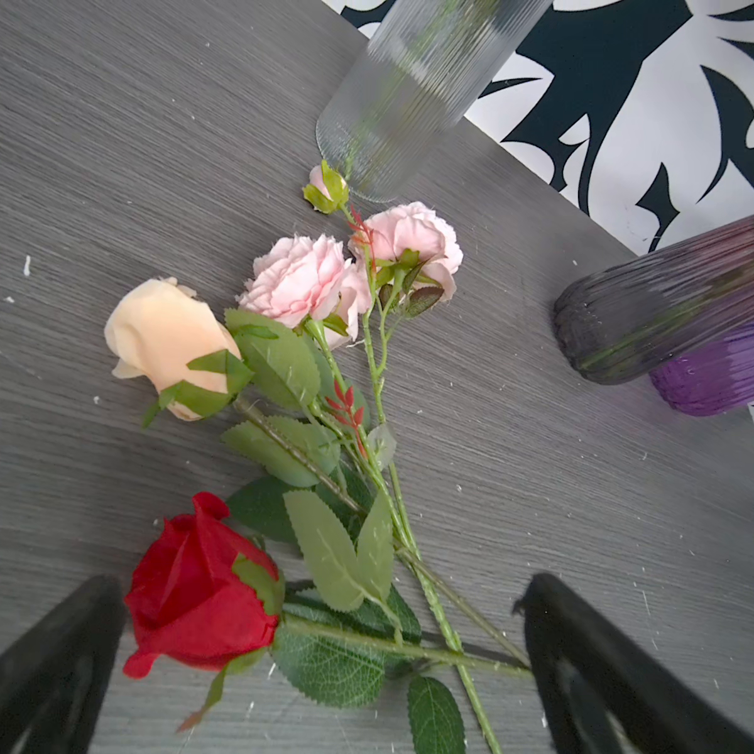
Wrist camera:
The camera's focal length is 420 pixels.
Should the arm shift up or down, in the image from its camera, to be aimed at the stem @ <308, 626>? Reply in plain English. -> Go down.
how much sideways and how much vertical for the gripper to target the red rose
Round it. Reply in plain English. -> 4 cm to the left and 5 cm down should do it.
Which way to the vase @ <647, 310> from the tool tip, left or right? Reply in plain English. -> Easy: right.
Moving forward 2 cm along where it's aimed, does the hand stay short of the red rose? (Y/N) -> Y
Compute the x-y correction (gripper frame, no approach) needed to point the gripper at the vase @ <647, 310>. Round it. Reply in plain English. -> The alignment correction needed for the vase @ <647, 310> in the gripper's own frame is 29 cm to the right and 4 cm down.
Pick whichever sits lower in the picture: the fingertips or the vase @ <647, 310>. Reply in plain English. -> The fingertips are lower in the picture.
